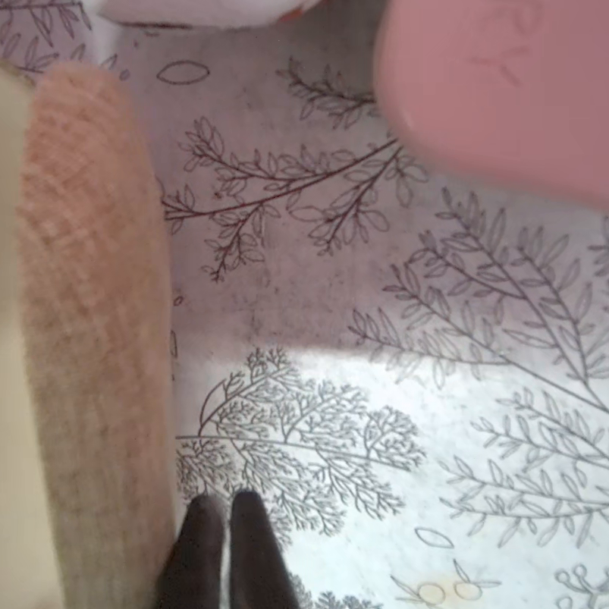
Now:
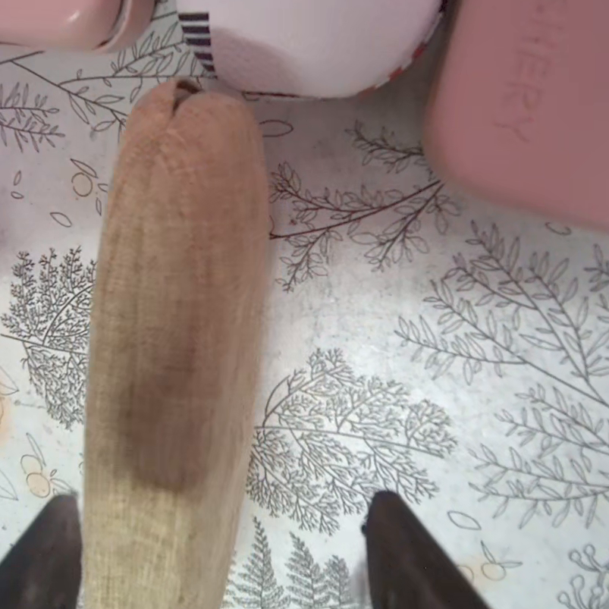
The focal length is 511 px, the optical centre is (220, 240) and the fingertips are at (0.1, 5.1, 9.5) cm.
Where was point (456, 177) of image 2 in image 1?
[418, 141]
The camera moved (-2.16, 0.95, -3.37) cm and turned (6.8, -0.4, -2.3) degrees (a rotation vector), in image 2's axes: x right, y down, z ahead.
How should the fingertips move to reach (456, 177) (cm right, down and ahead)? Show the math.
Match in image 1: (418, 141)
Lens distortion: small
With the camera's turn undone = (418, 141) rotated by (-6.8, 0.4, 2.3) degrees = (422, 211)
Shift in x = 422 - 456 = -34 px
Pixels from centre = 422 - 220 = 202 px
Depth = (focal length * move right - pixels from centre * move ahead) / shift = (511 * (-2.16) - 202 * (-3.37)) / (-34) = (-1103.76 - (-680.74)) / (-34) = -423.02 / (-34) = 12.4 cm
Right of the camera = (x - centre x) * depth / focal length = (456 - 220) * 12.4 / 511 = 5.7 cm
Down from the camera = (y - centre y) * depth / focal length = (177 - 240) * 12.4 / 511 = -1.5 cm
Offset = (right, down, depth) - fingertips = (5.7, -1.5, 12.4) - (0.1, 5.1, 9.5) = (5.6, -6.6, 2.9) cm
Between the fingers? no
